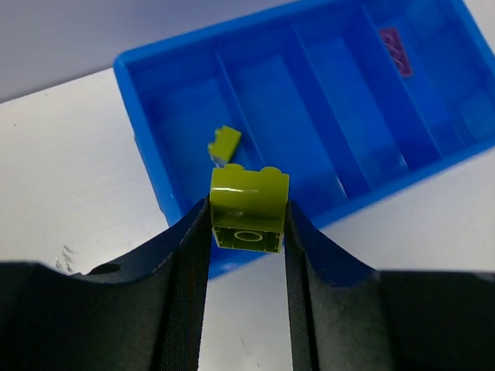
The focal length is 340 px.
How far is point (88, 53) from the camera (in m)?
0.336
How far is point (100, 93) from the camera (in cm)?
36.1
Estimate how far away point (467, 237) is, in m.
0.380
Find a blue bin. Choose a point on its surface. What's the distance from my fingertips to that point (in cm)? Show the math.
Where the fingertips would meet: pixel (248, 204), depth ≈ 14.9 cm
Blue bin: pixel (361, 88), depth ≈ 39.9 cm
Ahead = object depth - fingertip depth = 39.9 - 14.9 = 25.0 cm
Right of the fingertips ≈ 12.2 cm
Down from the fingertips ≈ -10.6 cm
Straight-line distance = √(ahead² + right² + down²) = √(25.0² + 12.2² + (-10.6)²) = 29.8 cm
